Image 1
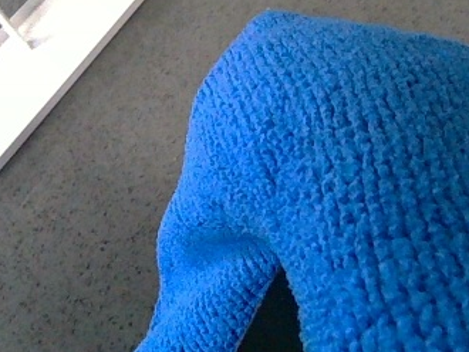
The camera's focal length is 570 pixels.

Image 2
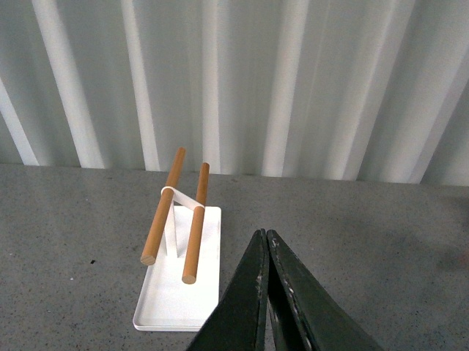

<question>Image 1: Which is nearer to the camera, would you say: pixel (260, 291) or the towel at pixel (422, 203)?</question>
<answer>towel at pixel (422, 203)</answer>
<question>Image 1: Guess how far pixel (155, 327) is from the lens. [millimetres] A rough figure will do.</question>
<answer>115</answer>
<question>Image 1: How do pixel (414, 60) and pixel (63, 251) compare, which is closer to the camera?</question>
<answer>pixel (414, 60)</answer>
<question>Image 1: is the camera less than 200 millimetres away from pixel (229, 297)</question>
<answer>Yep</answer>
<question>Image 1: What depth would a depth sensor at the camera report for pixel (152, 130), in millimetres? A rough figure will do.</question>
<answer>443</answer>
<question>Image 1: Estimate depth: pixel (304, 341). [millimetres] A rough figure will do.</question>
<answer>66</answer>
